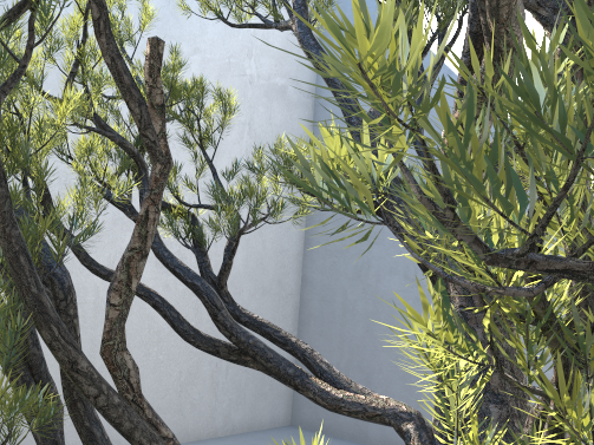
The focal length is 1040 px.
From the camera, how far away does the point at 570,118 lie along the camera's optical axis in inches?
13.0

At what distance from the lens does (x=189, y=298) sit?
17.6 feet

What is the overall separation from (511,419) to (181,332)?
0.60m

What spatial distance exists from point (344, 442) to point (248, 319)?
153 inches

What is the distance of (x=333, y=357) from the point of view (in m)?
5.93

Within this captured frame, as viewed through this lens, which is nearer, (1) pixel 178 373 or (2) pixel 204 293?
(2) pixel 204 293

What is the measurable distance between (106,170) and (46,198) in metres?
0.14

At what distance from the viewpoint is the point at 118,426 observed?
3.48ft

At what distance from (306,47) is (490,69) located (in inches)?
63.7

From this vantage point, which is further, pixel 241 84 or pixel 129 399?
pixel 241 84

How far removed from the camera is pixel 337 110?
5974 millimetres

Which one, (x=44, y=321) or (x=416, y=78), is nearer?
(x=416, y=78)

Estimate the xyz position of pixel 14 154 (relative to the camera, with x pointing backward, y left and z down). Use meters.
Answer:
(-1.40, 0.39, -0.09)

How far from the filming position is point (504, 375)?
1.39 feet

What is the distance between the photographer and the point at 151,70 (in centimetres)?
102

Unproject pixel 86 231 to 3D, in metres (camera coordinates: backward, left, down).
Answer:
(-1.28, 0.26, 0.01)

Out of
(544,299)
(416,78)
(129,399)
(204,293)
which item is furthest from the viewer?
(204,293)

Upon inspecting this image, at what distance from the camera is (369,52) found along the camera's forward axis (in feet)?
0.83

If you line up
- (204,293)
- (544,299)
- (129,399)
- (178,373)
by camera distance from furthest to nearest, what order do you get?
(178,373) → (204,293) → (129,399) → (544,299)

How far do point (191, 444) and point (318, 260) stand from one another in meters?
1.31

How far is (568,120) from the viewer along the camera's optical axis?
0.33m

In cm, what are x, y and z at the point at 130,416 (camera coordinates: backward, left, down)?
(-106, 17, 20)

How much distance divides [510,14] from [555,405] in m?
0.94
